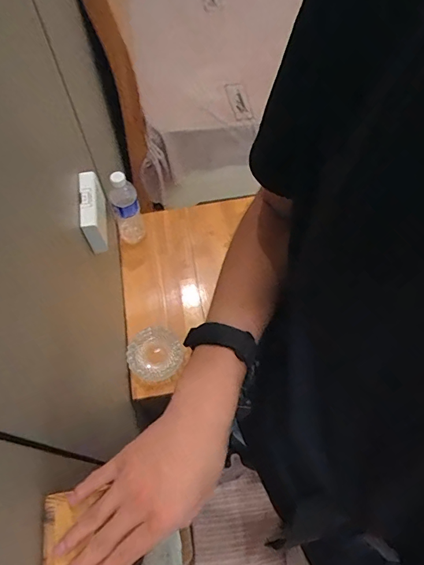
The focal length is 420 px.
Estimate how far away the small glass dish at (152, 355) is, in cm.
96.2
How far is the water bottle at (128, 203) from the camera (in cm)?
98.9
